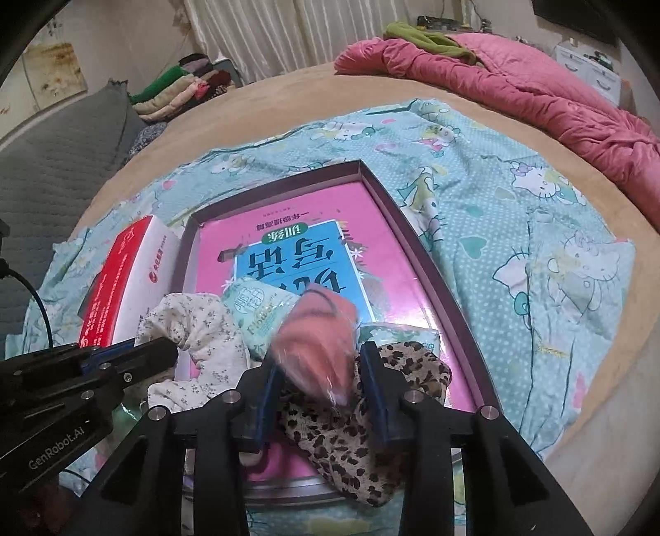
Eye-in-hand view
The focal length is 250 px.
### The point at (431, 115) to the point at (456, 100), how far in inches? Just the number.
8.3

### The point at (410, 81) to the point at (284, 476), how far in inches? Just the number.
37.7

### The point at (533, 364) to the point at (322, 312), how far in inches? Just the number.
6.5

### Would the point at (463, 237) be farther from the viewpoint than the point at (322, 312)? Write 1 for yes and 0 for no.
1

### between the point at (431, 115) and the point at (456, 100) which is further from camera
point at (456, 100)

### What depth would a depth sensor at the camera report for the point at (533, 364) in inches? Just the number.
5.3

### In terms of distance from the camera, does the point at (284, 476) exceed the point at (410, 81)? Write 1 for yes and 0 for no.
0

